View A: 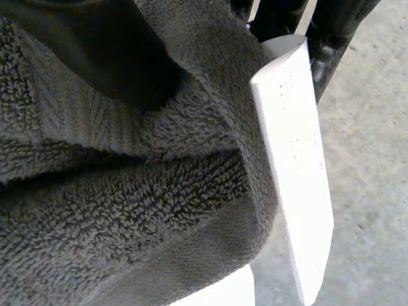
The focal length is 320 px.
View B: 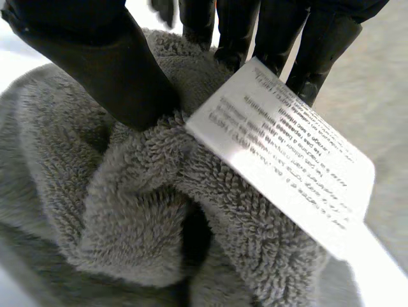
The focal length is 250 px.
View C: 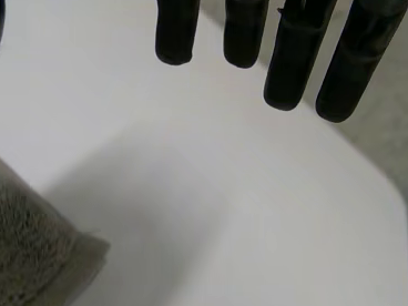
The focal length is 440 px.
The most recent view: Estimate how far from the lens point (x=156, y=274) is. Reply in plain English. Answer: Estimated at 25.1 centimeters.
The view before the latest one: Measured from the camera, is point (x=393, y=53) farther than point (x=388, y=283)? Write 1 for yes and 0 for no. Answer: 1
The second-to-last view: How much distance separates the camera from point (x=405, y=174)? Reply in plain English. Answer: Close to 53.0 centimeters.
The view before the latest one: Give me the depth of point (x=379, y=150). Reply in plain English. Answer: Depth: 56.4 centimeters.
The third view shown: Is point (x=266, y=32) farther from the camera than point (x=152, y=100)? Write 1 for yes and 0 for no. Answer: 1
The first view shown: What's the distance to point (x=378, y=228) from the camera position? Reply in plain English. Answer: The depth is 68.7 centimeters.
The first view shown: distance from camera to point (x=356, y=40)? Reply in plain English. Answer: 60.7 centimeters from the camera.
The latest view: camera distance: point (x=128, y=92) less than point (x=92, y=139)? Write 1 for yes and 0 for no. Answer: 0
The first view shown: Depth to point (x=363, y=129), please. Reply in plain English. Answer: 64.6 centimeters, roughly.
